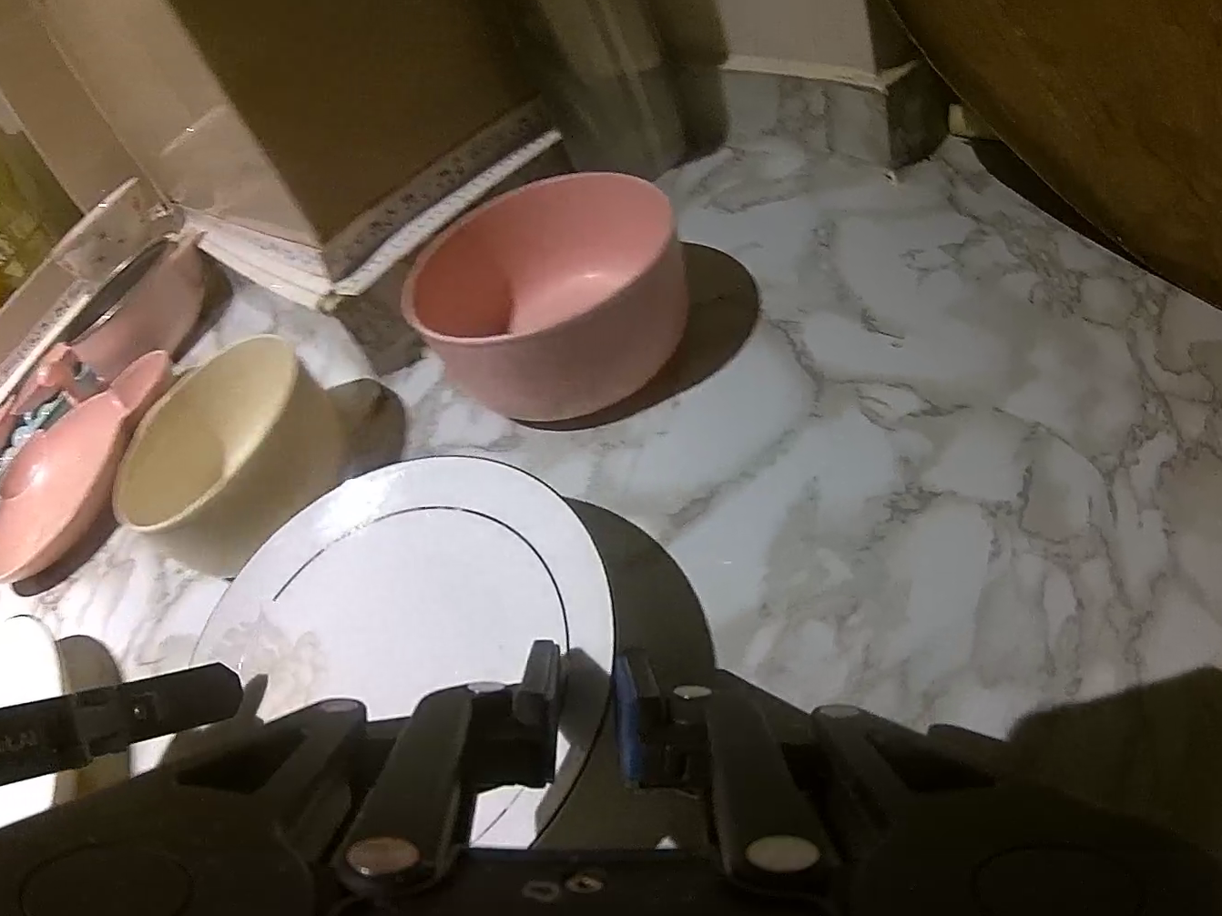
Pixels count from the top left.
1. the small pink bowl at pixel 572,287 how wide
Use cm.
9.8cm, roughly.
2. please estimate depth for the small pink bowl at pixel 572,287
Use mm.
The depth is 319mm.
